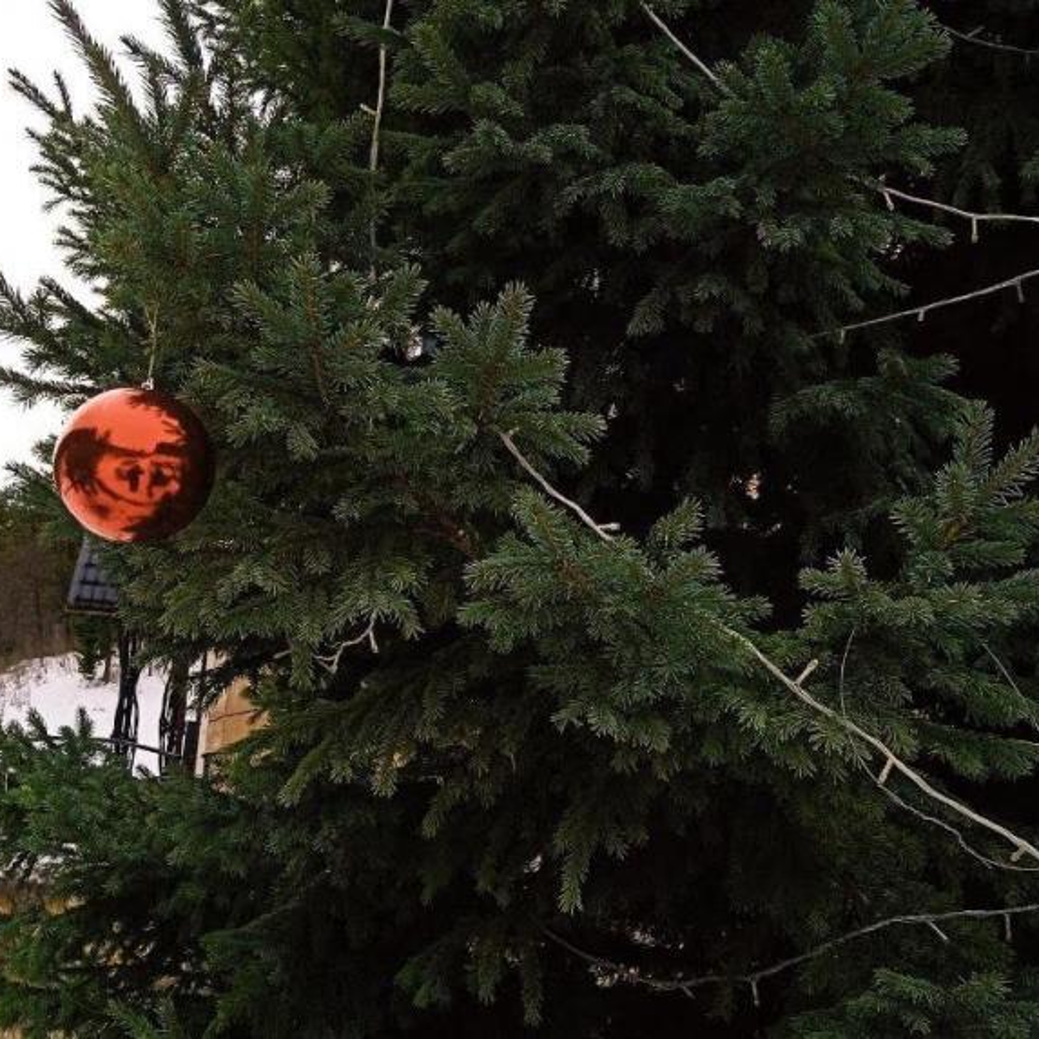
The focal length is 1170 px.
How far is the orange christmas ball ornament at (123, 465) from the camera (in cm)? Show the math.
Edge pixels: (52, 465), (214, 465)
Real span ~ 18.5 cm
Span in pixels = 214 - 52 = 162 px
Distance from the camera = focal length * real span / span in pixels = 1170 * 18.5 / 162 = 133.6 cm
